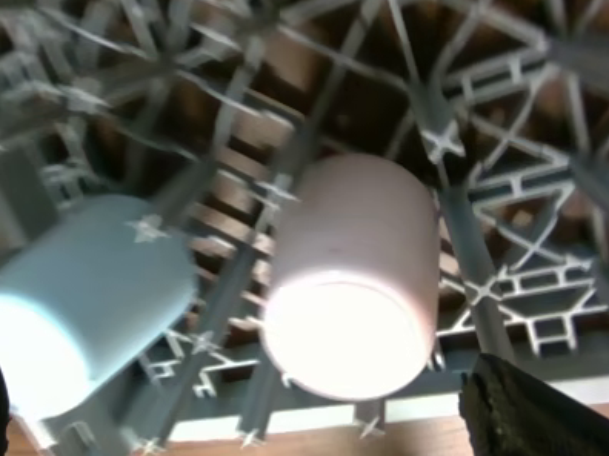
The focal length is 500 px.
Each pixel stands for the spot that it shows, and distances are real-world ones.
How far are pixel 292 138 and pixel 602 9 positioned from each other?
4.84 inches

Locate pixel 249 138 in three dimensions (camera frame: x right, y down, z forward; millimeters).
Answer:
(-28, -45, 250)

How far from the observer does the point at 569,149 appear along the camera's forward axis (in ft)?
0.743

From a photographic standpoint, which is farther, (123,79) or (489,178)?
(489,178)

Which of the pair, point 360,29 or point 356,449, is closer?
point 360,29

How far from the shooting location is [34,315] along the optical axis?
16.3cm

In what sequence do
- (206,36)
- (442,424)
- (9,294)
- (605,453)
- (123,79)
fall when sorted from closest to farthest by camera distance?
(605,453) < (9,294) < (123,79) < (206,36) < (442,424)

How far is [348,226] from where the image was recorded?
0.179 meters

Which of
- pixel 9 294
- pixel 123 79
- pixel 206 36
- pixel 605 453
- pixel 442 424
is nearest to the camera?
pixel 605 453

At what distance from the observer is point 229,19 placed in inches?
8.63

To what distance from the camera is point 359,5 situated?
0.212 m

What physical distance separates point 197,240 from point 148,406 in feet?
0.393

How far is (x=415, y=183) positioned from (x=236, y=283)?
95 millimetres

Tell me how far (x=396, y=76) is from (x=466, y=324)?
13.2 centimetres

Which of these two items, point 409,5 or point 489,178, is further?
point 489,178

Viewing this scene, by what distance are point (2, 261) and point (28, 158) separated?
6.2 cm

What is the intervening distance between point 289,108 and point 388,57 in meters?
0.050

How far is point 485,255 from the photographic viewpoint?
20.3 centimetres

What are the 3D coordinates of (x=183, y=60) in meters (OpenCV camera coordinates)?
(-0.057, -0.079, 0.228)

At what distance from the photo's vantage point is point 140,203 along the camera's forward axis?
23.1 centimetres

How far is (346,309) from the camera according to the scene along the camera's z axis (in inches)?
6.60

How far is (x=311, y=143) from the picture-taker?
0.220 m

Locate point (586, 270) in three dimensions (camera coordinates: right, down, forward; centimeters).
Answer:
(12.5, 1.9, 24.6)
